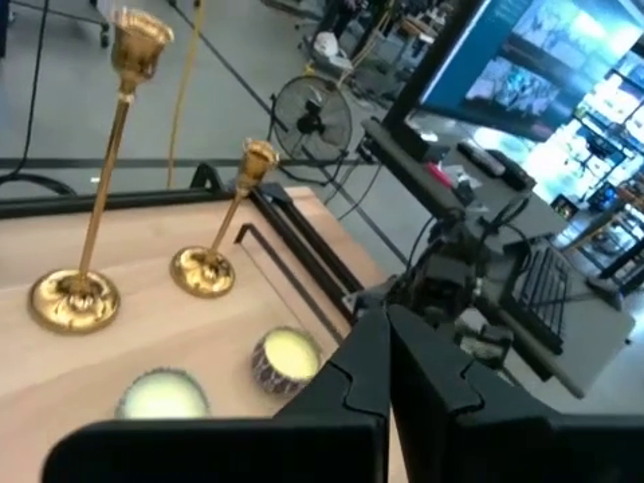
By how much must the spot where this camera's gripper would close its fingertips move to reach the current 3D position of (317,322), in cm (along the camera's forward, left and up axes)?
(38.2, 2.0, -7.2)

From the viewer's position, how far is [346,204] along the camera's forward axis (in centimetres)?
305.2

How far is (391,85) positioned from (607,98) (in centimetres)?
223.7

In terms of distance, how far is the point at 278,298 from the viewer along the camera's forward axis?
1.608 feet

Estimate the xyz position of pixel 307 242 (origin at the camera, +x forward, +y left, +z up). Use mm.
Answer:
(852, 27, -2)

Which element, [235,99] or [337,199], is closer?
[337,199]

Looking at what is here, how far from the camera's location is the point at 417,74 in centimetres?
95.7

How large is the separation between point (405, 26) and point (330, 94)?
2169 mm

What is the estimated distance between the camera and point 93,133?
7.479 feet

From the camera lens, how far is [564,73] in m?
1.14

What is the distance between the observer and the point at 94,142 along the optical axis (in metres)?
2.23

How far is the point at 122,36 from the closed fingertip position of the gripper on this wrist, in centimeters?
21.9

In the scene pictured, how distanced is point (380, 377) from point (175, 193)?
74.2 cm

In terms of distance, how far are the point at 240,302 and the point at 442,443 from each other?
0.41 meters

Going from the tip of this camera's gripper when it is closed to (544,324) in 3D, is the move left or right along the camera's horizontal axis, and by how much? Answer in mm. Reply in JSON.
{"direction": "right", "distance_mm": 437}

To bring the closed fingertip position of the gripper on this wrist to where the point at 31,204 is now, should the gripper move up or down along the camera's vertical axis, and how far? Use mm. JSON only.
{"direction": "up", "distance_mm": 69}

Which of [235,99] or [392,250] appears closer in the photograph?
[392,250]

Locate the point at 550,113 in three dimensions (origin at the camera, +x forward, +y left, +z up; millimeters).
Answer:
(1256, -678, 380)

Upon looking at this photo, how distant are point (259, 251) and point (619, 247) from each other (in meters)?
3.80

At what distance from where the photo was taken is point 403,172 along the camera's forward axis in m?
1.08

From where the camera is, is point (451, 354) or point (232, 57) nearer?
point (451, 354)

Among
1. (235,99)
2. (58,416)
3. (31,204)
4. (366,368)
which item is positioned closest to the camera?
(366,368)

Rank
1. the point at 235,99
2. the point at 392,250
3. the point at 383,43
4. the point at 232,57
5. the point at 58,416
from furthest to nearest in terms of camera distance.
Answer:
the point at 383,43
the point at 232,57
the point at 235,99
the point at 392,250
the point at 58,416

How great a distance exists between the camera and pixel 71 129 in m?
2.22

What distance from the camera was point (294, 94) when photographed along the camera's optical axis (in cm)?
294.0

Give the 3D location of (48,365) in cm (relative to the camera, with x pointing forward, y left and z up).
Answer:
(32.2, 19.9, -9.1)

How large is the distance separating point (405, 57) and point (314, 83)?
2.14 metres
